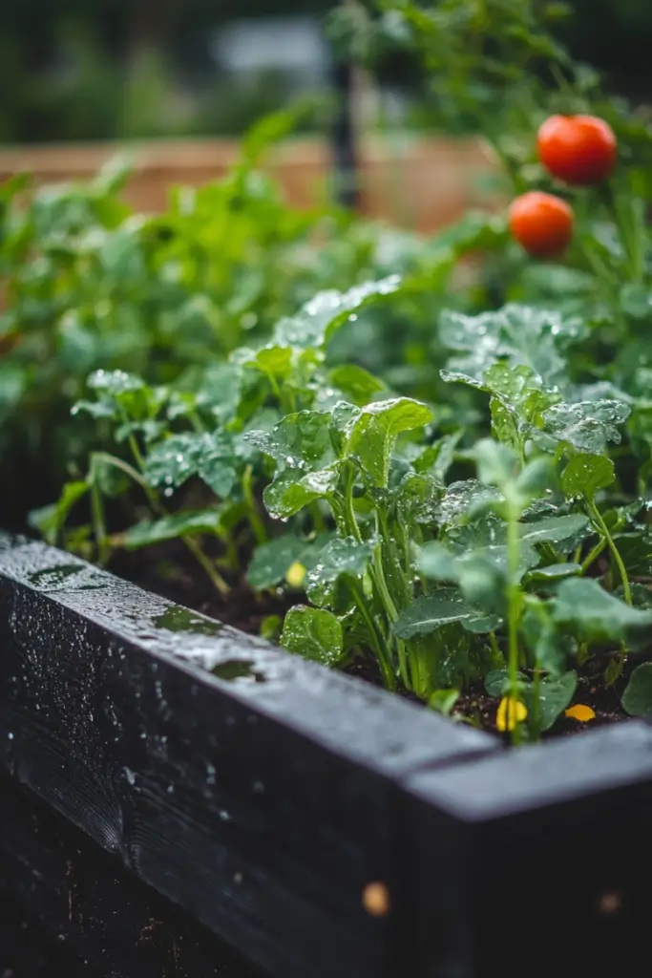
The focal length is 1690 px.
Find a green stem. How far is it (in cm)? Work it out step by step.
Location: (514, 611)
Edge pixels: (512, 505), (515, 744)
Size in the image = √((515 − 512)² + (744 − 505)²) = 239 px
True size ≈ 12.0 cm
Distance = focal length × true size ÷ size in the image = 1690 × 12.0 ÷ 239 = 84.9 cm
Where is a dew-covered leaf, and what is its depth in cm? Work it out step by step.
Location: (512, 341)
Edge pixels: (441, 337), (581, 337)
Size in the image = 581 − 441 = 140 px
True size ≈ 9.3 cm
Distance = focal length × true size ÷ size in the image = 1690 × 9.3 ÷ 140 = 112.3 cm
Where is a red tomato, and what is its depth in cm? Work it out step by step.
Location: (577, 149)
Edge pixels: (537, 135), (615, 161)
Size in the image = √((615 − 537)² + (161 − 135)²) = 82 px
True size ≈ 6.1 cm
Distance = focal length × true size ÷ size in the image = 1690 × 6.1 ÷ 82 = 125.7 cm
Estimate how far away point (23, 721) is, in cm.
106.1
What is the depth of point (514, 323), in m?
1.13
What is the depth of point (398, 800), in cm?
78.9
